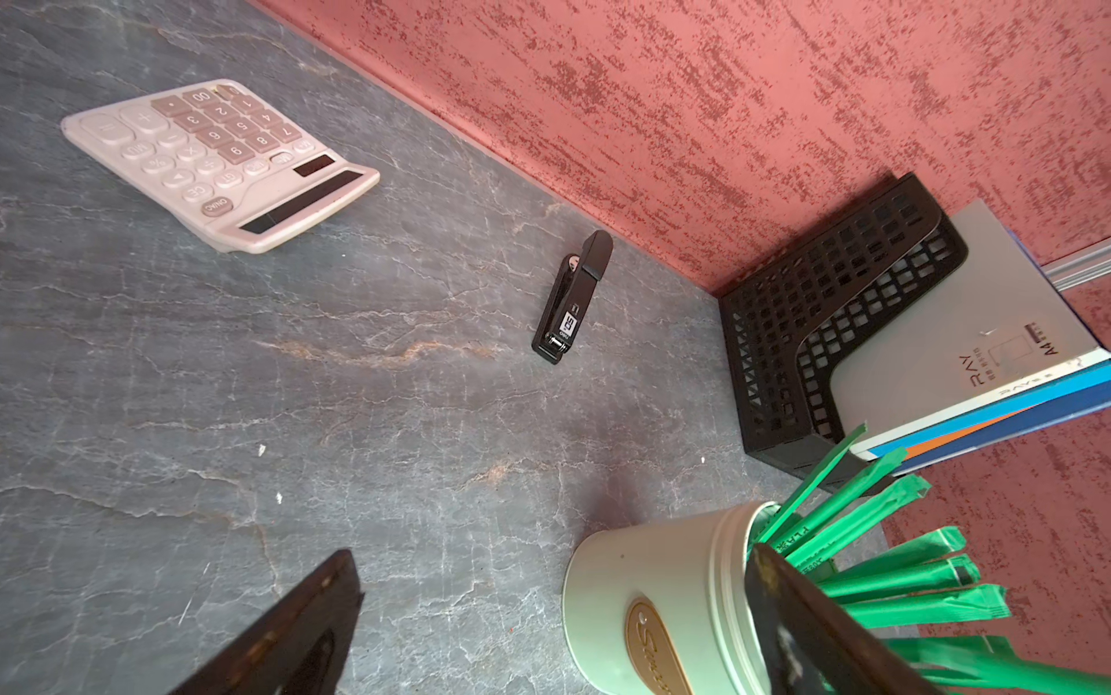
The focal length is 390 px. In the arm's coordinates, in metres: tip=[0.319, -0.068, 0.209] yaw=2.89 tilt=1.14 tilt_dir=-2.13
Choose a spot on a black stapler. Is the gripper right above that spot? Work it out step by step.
Black stapler: at (580, 269)
Spot straight below the gripper: (367, 596)
Offset right in the picture ≈ 0.132 m
Offset up in the picture ≈ 0.271 m
Picture right, in the arm's axes = (cos(yaw), sin(yaw)) = (cos(2.89), sin(2.89)) = (-0.969, 0.249)
Picture up, in the arm's axes = (-sin(yaw), cos(yaw)) = (-0.249, -0.969)
Move = offset right · picture right + offset up · picture up = 0.132 · (-0.969, 0.249) + 0.271 · (-0.249, -0.969) = (-0.195, -0.230) m
New position = tip + move = (0.319, -0.068) + (-0.195, -0.230) = (0.124, -0.298) m
Length of the move = √((-0.195)² + (-0.230)²) = 0.302 m
Lined up (within 0.02 m)? 0.302 ≥ 0.02, so no
